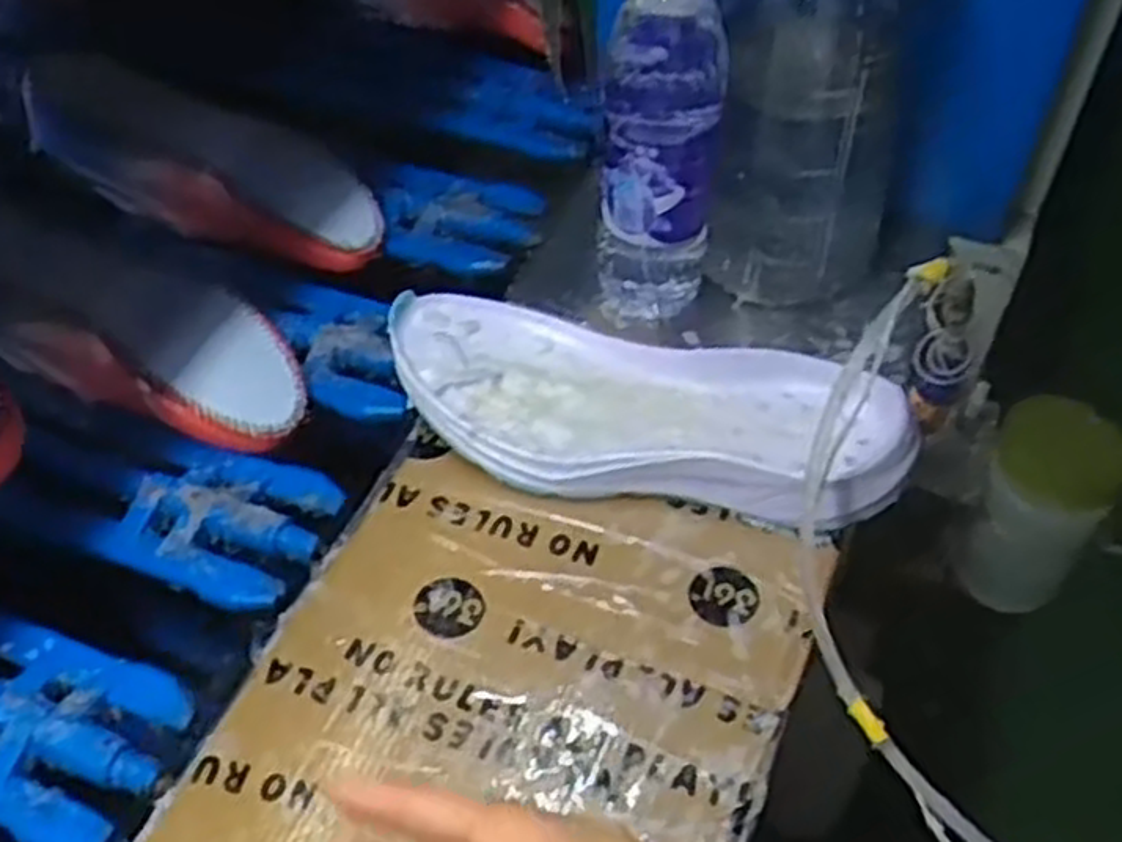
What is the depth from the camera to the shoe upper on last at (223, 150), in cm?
76.8
